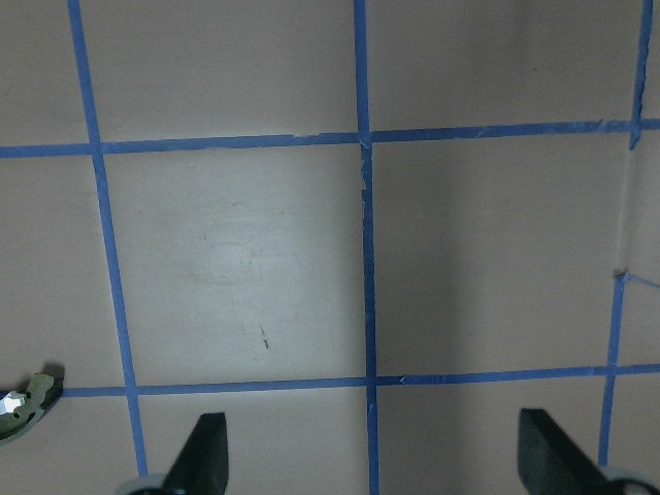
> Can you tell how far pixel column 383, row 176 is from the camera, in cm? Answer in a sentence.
From where the picture was taken, pixel column 383, row 176 is about 43.3 cm away.
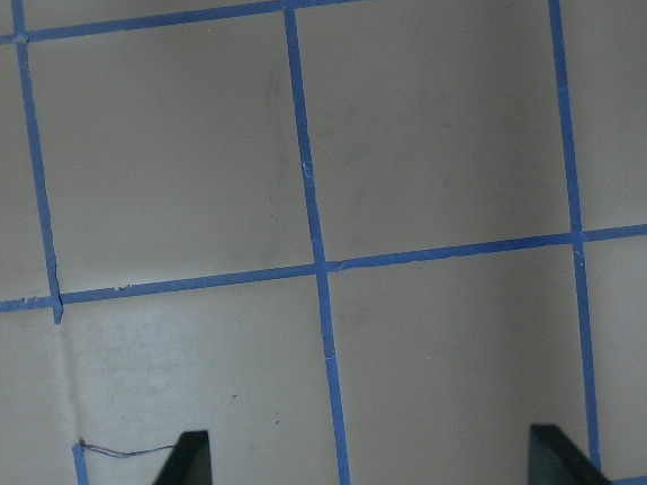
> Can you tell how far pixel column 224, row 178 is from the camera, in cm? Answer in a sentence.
From where the picture was taken, pixel column 224, row 178 is about 47.9 cm away.
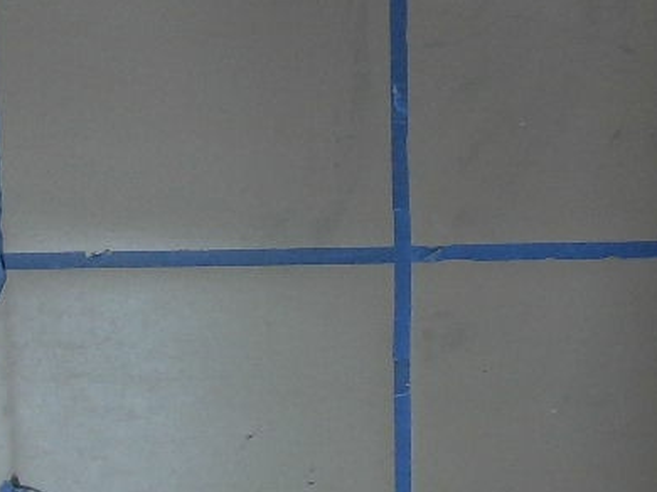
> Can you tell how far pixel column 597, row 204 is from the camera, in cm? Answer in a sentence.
From where the picture was taken, pixel column 597, row 204 is about 45.3 cm away.
